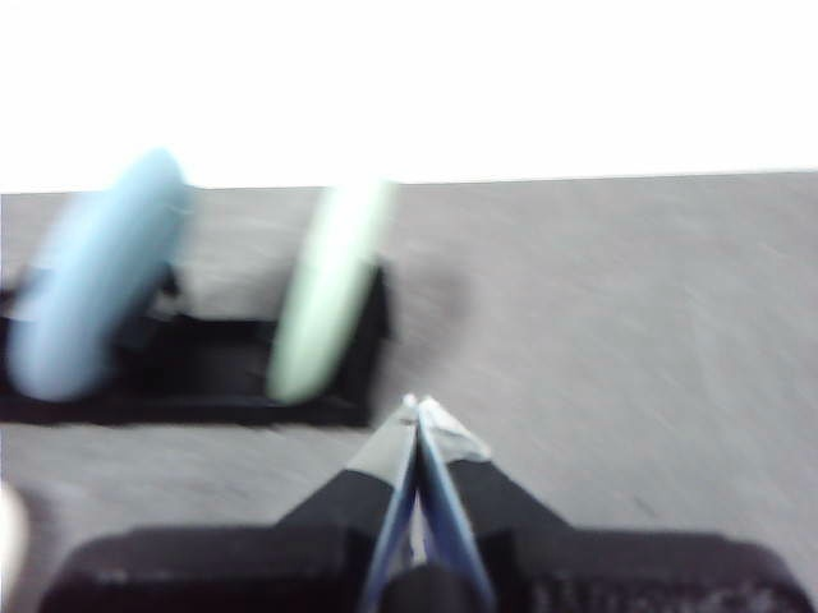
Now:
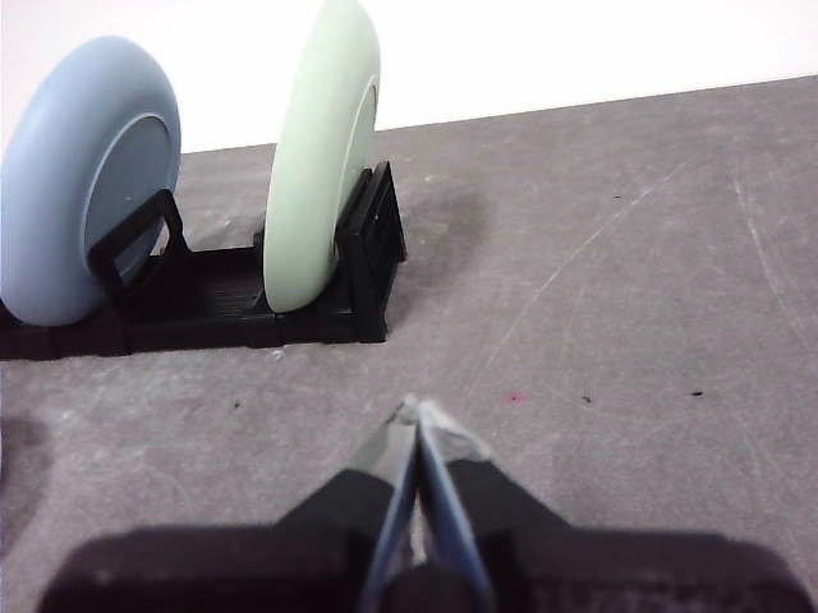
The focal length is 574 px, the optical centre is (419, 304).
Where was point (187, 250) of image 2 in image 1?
[183, 316]
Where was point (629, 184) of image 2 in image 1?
[596, 270]
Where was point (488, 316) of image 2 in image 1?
[466, 404]
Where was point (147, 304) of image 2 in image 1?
[146, 373]
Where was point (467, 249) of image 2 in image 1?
[447, 329]
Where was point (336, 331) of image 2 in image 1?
[327, 413]
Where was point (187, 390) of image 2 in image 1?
[185, 466]
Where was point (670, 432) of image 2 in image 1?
hidden
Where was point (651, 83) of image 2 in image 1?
[620, 160]
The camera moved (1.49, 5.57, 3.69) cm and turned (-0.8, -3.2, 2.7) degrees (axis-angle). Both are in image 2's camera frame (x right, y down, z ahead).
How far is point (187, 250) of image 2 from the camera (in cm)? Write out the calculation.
Match in image 1: (183, 316)
Lens distortion: small
Without the rotation = (183, 316) rotated by (0.8, 3.2, -2.7) degrees = (220, 318)
Shift in y = 318 - 250 = 68 px
Pixels from centre = 318 - 304 = 14 px
Depth = (focal length * move down - pixels from centre * move ahead) / shift = (574 * 5.57 - 14 * 3.69) / 68 = (3197.18 - 51.66) / 68 = 3145.52 / 68 = 46.3 cm
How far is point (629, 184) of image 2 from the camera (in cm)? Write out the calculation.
Match in image 1: (596, 270)
Lens distortion: small
Without the rotation = (596, 270) rotated by (0.8, 3.2, -2.7) degrees = (630, 252)
Shift in y = 252 - 184 = 68 px
Pixels from centre = 252 - 304 = -52 px
Depth = (focal length * move down - pixels from centre * move ahead) / shift = (574 * 5.57 - (-52) * 3.69) / 68 = (3197.18 - (-191.88)) / 68 = 3389.06 / 68 = 49.8 cm
